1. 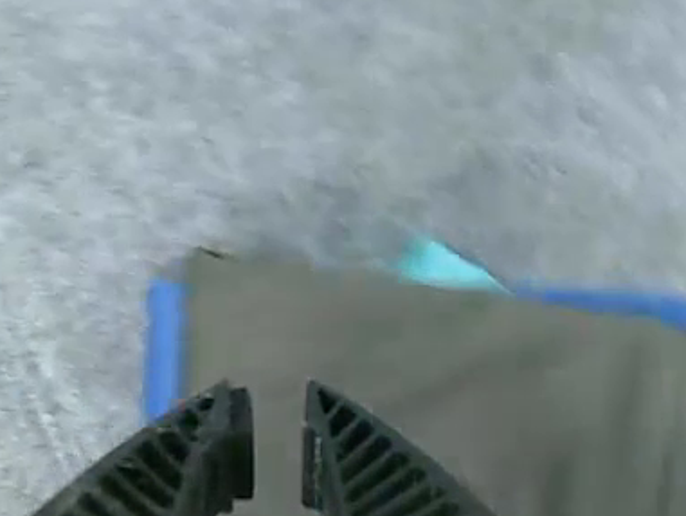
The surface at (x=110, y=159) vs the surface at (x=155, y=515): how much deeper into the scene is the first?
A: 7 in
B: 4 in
A: 7 in

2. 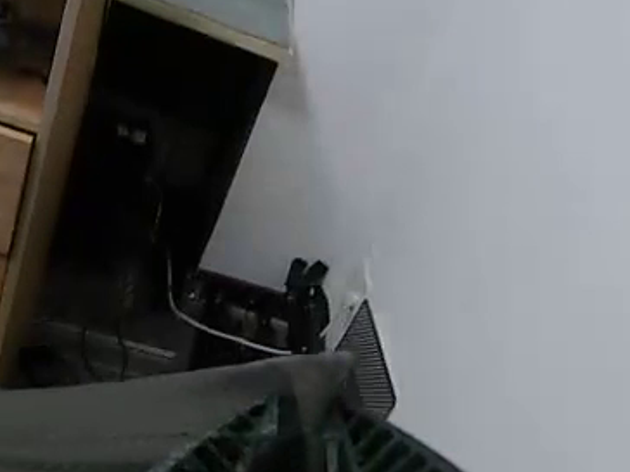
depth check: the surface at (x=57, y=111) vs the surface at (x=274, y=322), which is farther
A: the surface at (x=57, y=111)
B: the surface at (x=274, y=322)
B: the surface at (x=274, y=322)

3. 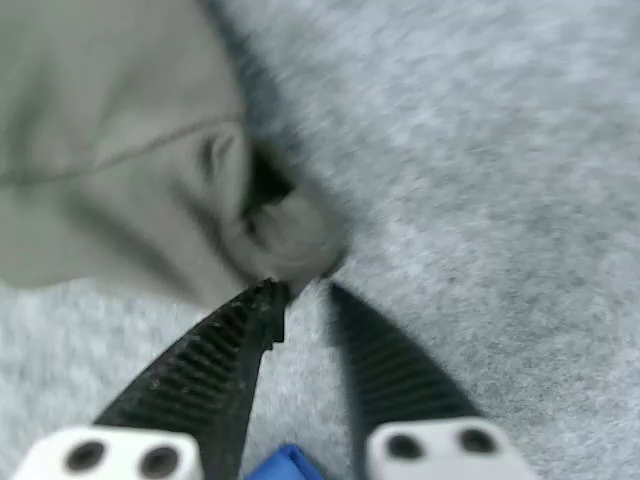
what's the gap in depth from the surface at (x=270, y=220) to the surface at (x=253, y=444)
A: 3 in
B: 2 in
B: 2 in

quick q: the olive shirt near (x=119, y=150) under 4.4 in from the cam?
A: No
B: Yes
A: No

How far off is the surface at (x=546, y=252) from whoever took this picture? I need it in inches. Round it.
6 in.

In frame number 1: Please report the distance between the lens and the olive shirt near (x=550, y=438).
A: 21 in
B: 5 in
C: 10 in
C: 10 in

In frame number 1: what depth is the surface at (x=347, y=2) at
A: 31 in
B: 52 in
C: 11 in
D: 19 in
C: 11 in

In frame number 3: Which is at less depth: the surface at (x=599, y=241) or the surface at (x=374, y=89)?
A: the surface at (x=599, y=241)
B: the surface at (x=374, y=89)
B: the surface at (x=374, y=89)

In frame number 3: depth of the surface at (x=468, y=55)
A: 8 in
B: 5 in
B: 5 in

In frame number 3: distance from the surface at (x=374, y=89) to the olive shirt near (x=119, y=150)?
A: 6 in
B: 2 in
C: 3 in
C: 3 in

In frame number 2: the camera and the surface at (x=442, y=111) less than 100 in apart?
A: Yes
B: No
A: Yes

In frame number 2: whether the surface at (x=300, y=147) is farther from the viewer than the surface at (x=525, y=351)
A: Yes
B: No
A: Yes

